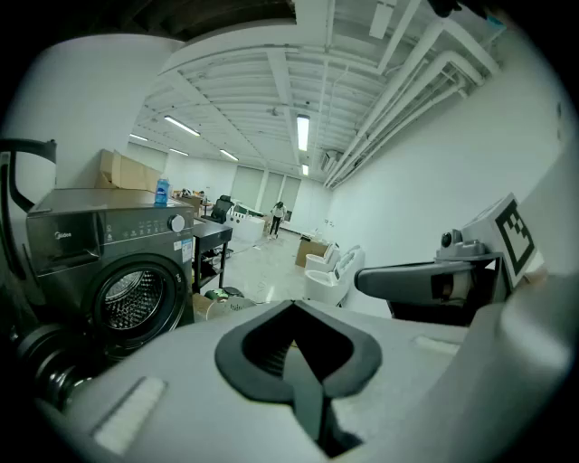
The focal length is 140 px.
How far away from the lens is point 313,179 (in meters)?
4.600

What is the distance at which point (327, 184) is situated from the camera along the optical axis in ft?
14.576

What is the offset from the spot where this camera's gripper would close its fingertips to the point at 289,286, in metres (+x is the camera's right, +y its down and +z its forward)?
(-0.033, 0.808, 1.987)

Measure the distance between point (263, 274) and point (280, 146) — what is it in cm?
340.2

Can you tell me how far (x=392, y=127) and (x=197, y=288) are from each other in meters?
2.716

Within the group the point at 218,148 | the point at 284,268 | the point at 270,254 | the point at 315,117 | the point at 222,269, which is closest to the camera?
the point at 222,269

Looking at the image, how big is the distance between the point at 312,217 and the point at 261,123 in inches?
127.73

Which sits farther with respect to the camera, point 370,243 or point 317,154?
point 317,154

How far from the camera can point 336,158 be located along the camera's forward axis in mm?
2920

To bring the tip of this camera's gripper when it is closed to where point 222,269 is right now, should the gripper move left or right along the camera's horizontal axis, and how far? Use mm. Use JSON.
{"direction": "left", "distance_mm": 797}

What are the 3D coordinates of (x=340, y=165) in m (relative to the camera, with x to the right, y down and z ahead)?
(1.143, -1.578, 2.888)

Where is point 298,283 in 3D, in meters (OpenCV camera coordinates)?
(0.128, 0.872, 2.240)

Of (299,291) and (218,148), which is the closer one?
(299,291)

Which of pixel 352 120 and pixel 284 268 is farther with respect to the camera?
pixel 284 268

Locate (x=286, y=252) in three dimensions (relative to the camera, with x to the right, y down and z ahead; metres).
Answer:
(-0.133, 0.523, 3.482)

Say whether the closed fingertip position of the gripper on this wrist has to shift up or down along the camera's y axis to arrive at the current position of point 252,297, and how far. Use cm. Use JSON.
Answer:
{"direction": "down", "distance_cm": 77.5}

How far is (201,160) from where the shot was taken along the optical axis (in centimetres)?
445.6

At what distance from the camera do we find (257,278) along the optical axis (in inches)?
80.96

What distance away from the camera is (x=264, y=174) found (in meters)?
4.645

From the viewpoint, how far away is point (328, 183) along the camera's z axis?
4.392 meters

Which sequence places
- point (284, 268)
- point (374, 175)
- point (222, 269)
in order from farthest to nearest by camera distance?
1. point (284, 268)
2. point (374, 175)
3. point (222, 269)

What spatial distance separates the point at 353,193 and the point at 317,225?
2.171m

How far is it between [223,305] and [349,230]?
233.4 centimetres

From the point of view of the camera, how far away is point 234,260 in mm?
2354

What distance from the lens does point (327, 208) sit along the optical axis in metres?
4.666

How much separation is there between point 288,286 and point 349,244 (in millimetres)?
1247

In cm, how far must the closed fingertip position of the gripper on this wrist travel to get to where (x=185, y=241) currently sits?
58.6
